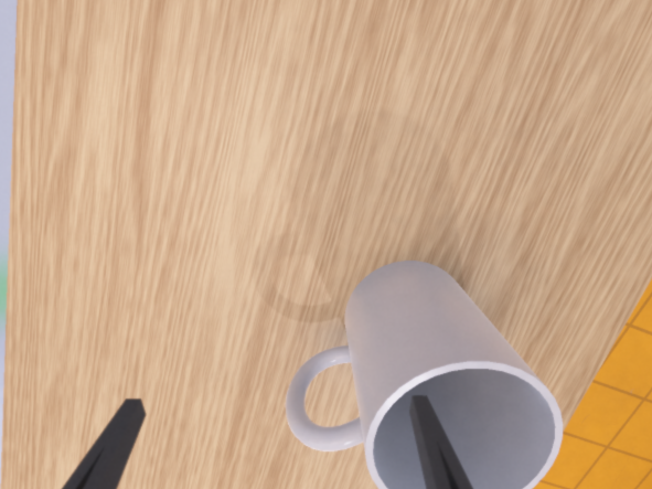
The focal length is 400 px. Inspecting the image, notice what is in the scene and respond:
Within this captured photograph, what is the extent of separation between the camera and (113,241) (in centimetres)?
23.4

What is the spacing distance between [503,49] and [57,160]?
0.25 meters

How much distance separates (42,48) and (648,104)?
32.0 centimetres

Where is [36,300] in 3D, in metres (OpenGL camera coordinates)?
(-0.177, -0.035, -0.244)

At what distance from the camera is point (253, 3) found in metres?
0.20

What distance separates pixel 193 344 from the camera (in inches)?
10.13

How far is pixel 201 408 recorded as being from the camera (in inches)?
10.75

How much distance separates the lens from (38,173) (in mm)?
221

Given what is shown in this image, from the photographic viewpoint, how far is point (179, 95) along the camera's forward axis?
0.21 metres

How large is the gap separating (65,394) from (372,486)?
22.7 cm

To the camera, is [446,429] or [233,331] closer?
[446,429]

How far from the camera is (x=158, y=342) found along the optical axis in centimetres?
25.6

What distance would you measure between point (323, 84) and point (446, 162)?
8.0cm

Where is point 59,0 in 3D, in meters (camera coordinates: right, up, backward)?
(-0.130, 0.119, -0.195)

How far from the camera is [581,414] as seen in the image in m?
0.29

